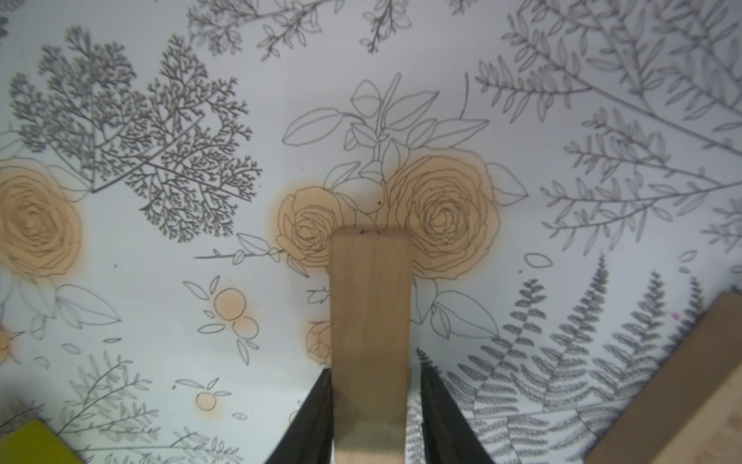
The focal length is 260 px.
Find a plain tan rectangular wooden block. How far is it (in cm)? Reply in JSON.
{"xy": [369, 255], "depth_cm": 7.5}
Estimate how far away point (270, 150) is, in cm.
8.6
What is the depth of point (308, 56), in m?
0.08
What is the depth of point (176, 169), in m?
0.09
